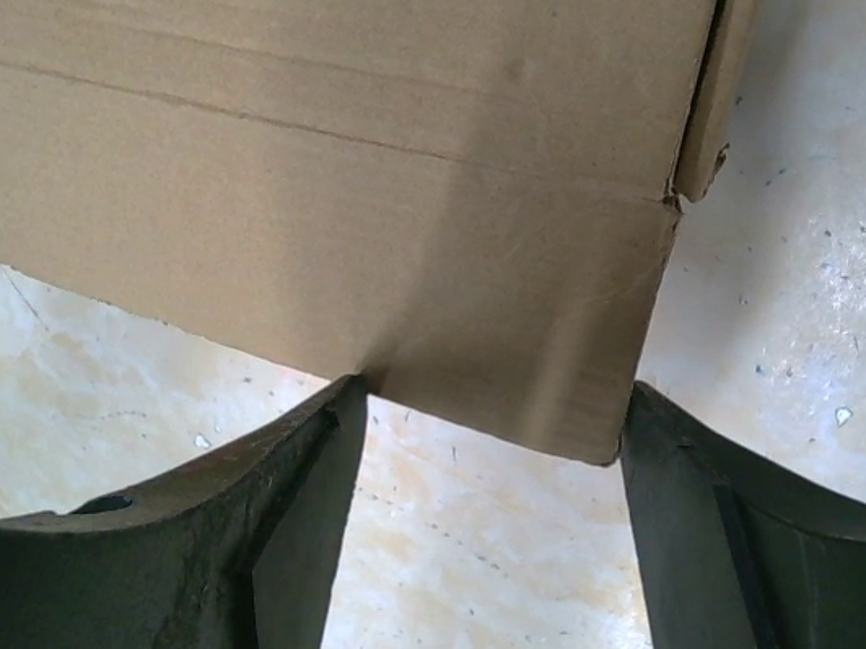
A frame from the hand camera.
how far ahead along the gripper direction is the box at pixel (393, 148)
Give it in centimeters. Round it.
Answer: Something like 2 cm.
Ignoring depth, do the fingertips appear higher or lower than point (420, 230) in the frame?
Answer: The fingertips are lower in the frame.
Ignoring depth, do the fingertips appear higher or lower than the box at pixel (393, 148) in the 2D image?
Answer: The fingertips are lower in the 2D image.
